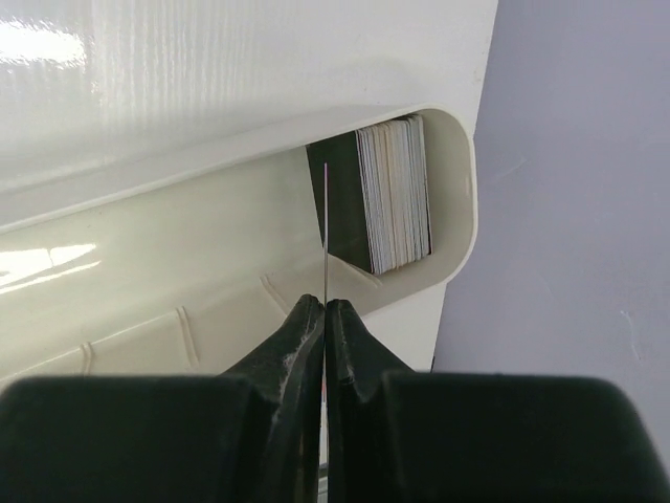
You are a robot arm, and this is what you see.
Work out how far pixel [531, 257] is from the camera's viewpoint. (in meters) 0.358
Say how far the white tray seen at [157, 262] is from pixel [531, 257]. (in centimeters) 30.2
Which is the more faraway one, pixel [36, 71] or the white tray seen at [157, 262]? white tray seen at [157, 262]
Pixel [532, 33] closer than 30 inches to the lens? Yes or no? yes
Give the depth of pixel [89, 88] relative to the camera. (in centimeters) 20.8
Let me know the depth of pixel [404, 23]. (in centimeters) 27.9
